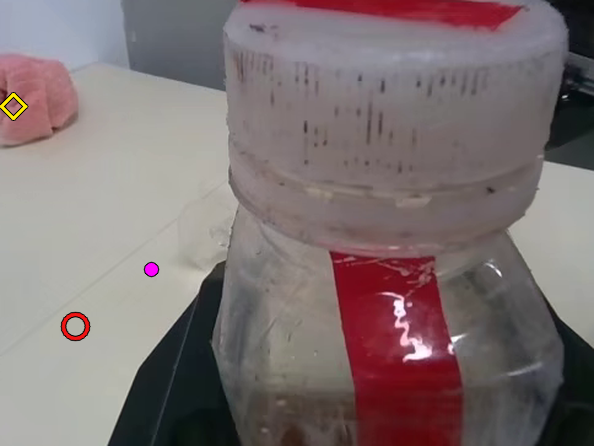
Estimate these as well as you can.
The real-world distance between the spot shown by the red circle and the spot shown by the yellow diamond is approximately 32.6 centimeters.
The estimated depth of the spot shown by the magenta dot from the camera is 38.2 centimeters.
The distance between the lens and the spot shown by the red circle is 33.1 centimeters.
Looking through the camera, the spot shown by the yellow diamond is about 53.5 centimeters away.
